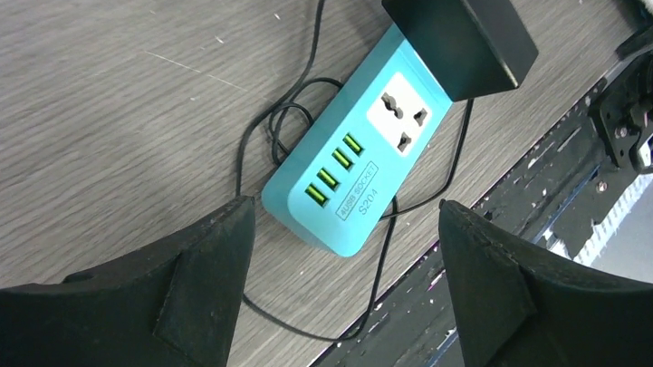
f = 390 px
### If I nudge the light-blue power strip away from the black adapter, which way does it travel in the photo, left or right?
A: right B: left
B: left

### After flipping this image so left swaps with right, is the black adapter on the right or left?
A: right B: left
B: left

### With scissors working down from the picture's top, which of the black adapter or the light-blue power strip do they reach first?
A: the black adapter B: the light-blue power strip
A: the black adapter

